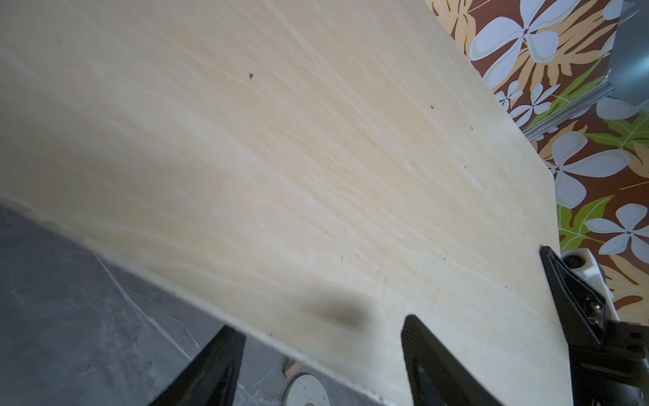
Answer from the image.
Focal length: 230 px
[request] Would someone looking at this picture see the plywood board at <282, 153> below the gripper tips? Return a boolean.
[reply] False.
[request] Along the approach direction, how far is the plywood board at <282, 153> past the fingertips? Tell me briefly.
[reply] Approx. 3.7cm.
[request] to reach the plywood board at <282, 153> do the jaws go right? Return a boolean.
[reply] False
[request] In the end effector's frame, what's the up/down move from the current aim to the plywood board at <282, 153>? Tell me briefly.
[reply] Should be 6.0cm up.
